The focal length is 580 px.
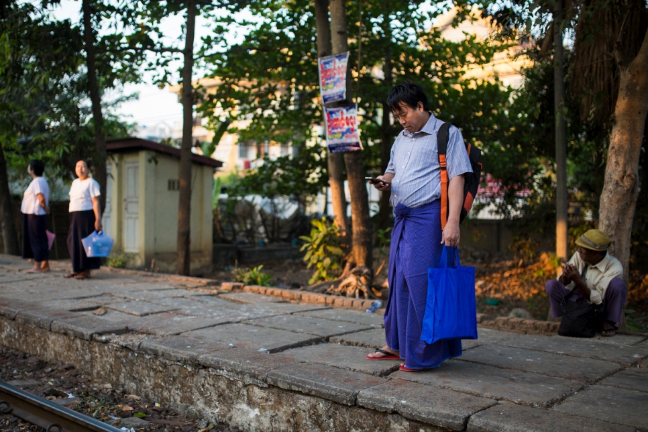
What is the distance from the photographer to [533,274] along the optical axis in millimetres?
10508

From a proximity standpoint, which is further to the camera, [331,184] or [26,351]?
[331,184]

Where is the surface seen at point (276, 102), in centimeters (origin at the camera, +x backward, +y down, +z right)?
(-1131, -221, -94)

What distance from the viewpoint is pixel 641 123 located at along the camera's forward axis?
5070 millimetres

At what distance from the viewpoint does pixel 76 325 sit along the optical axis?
16.0 ft

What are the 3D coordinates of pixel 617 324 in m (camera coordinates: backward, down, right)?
(-5.07, 0.95, 2.57)

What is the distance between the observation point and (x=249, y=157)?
43094mm

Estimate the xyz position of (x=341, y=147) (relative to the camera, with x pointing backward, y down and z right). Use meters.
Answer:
(-7.05, -0.84, 0.22)

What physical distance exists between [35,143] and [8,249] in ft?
8.03

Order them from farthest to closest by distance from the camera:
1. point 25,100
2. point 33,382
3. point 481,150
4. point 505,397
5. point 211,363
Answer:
point 481,150 > point 25,100 > point 33,382 > point 211,363 > point 505,397

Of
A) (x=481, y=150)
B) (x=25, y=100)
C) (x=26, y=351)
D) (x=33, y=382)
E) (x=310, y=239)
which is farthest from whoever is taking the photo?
(x=481, y=150)

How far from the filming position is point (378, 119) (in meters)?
22.0

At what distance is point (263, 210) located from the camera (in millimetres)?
15758

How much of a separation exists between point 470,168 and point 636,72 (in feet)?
8.51

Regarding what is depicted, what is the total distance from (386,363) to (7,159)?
14176mm

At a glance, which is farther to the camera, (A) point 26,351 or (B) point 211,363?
(A) point 26,351

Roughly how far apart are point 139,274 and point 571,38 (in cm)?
662

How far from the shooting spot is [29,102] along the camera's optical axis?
11148 mm

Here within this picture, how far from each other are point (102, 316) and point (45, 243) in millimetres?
3699

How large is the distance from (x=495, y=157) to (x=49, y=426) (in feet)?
28.9

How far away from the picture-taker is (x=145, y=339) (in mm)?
4469

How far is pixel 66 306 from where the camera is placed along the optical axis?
226 inches

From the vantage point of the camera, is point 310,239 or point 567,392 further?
point 310,239
